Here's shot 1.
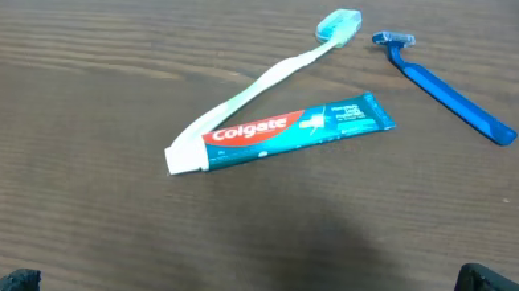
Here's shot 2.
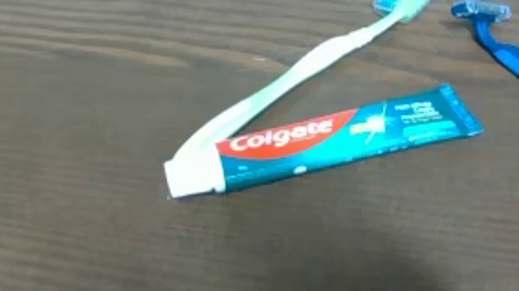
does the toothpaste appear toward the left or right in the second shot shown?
Right.
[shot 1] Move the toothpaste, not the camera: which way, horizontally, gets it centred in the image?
Left.
